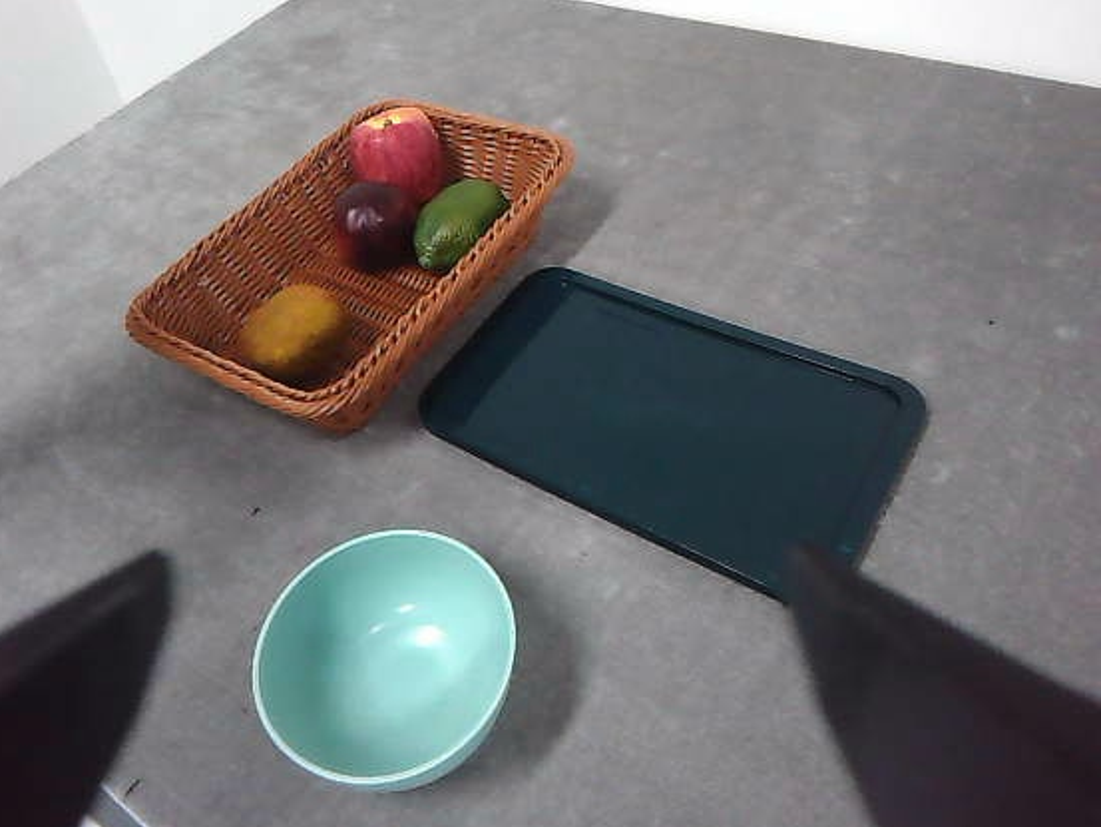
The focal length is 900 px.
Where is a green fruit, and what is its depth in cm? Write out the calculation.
Position in the image: (458, 220)
Edges: (417, 259), (491, 184)
Span in the image = sqrt((491 - 417)**2 + (259 - 184)**2) = 105 px
Real span ~ 7.3 cm
Depth = focal length * real span / span in the image = 900 * 7.3 / 105 = 62.6 cm
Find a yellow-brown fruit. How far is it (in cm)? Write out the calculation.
Position in the image: (295, 329)
Edges: (260, 305), (329, 356)
Span in the image = sqrt((329 - 260)**2 + (356 - 305)**2) = 86 px
Real span ~ 5.4 cm
Depth = focal length * real span / span in the image = 900 * 5.4 / 86 = 56.5 cm
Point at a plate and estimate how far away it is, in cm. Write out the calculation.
Position in the image: (673, 421)
Edges: (484, 323), (884, 511)
Span in the image = sqrt((884 - 484)**2 + (511 - 323)**2) = 442 px
Real span ~ 26.9 cm
Depth = focal length * real span / span in the image = 900 * 26.9 / 442 = 54.8 cm
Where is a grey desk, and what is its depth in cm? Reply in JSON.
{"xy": [68, 383], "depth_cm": 63.5}
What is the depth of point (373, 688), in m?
0.45
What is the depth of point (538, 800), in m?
0.40
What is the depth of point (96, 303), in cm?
69.1
